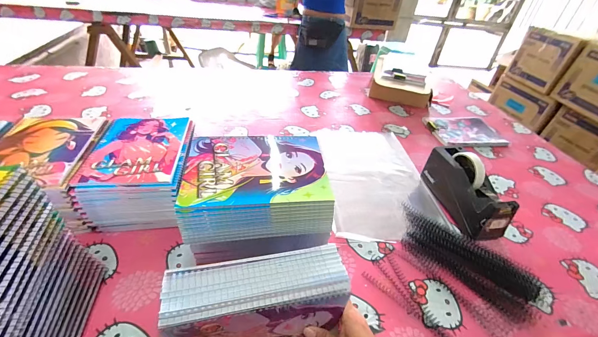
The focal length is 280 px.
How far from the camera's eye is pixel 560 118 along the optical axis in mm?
1532

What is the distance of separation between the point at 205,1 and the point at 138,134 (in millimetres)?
2296

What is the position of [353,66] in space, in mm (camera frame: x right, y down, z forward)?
(398, -751, 2032)

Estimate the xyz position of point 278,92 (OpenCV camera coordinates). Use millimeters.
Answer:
(-78, -283, 1030)

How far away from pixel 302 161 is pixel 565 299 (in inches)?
20.06

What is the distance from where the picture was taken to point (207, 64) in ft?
7.13

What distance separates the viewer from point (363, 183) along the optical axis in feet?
2.14

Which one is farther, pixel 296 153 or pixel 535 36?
pixel 535 36

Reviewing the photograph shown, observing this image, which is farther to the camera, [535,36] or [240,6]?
[240,6]

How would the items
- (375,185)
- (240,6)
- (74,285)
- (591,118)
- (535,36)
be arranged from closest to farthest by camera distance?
(74,285) < (375,185) < (591,118) < (535,36) < (240,6)

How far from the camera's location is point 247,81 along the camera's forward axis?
1.13 m

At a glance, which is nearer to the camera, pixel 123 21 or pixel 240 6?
pixel 123 21

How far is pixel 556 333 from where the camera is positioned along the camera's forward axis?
423 millimetres

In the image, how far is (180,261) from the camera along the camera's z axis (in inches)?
18.39

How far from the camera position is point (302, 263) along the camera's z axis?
0.32m

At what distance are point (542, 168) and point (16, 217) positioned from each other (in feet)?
3.56

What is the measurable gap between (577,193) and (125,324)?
39.72 inches

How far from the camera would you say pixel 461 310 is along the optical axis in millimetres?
442

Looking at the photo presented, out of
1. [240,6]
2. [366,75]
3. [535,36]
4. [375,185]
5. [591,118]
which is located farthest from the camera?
[240,6]

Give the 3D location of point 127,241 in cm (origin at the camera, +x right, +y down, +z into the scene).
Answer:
(-30.1, 12.9, 48.6)

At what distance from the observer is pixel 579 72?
1.44 m

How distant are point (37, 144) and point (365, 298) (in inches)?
24.49

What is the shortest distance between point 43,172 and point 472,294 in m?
0.72
